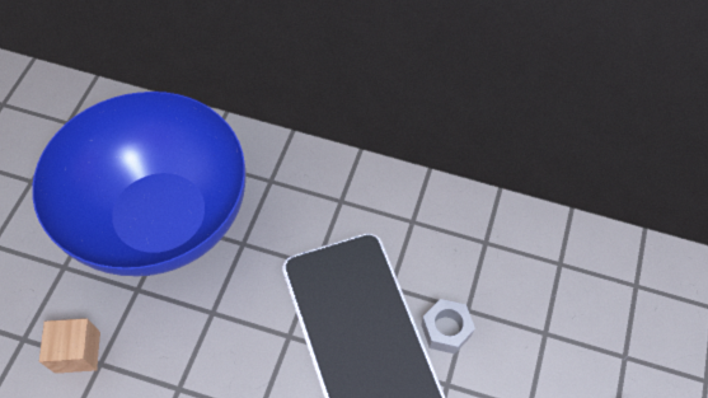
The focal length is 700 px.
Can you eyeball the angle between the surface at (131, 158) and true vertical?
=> ~51 degrees
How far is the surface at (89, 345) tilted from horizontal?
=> ~88 degrees
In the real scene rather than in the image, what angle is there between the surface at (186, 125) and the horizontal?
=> ~59 degrees
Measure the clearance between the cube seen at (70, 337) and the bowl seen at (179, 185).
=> ~3 cm
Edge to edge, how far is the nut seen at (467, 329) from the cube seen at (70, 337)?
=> ~23 cm
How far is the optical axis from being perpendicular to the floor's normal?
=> ~60 degrees
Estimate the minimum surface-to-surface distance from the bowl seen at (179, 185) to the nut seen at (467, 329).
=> ~15 cm
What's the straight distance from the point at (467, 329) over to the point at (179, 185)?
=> ~25 cm
